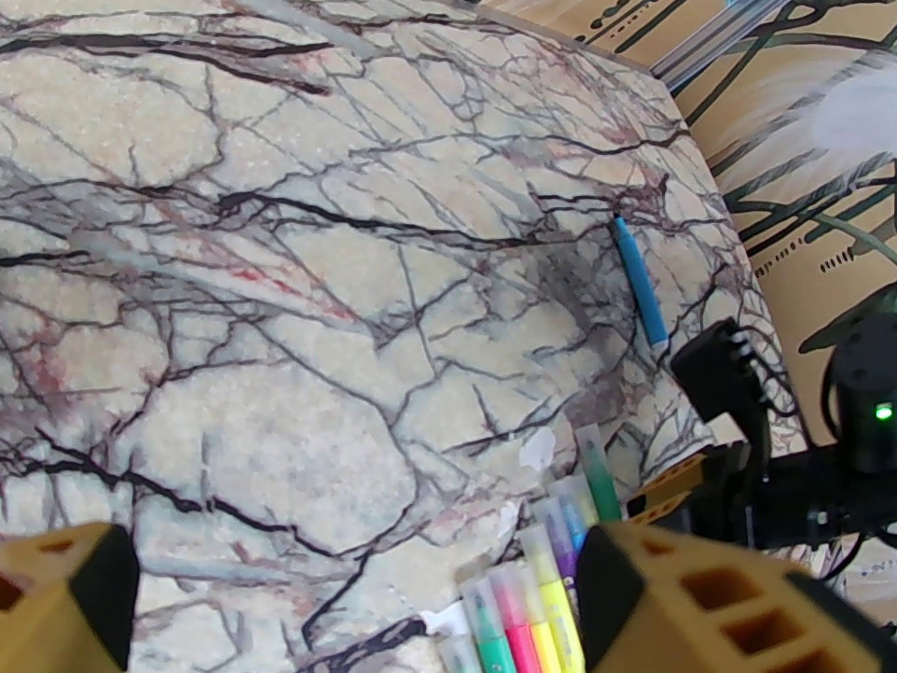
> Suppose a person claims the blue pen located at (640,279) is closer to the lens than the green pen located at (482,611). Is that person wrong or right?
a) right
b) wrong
b) wrong
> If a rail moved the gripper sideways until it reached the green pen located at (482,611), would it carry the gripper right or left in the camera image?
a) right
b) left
a) right
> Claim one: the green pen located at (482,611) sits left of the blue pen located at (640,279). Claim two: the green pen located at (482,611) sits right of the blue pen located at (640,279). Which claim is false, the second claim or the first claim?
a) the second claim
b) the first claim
a) the second claim
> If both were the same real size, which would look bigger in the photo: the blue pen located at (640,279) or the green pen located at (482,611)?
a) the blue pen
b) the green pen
b) the green pen
